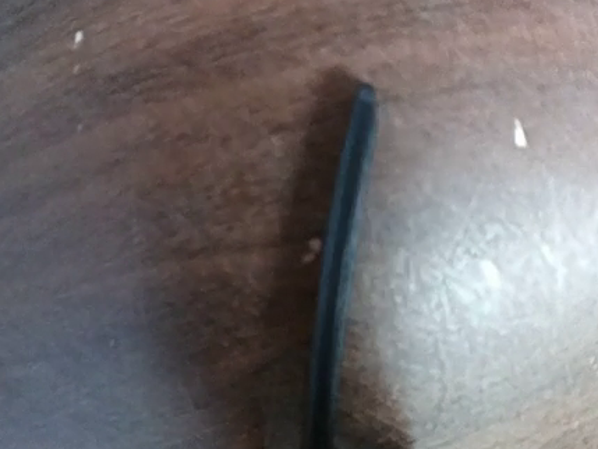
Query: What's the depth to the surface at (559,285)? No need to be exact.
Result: 0.08 m
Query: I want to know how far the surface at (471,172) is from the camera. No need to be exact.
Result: 0.07 m
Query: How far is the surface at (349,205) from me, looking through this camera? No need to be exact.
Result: 0.07 m
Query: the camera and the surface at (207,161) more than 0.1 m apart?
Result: no
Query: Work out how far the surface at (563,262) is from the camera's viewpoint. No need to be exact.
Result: 0.08 m
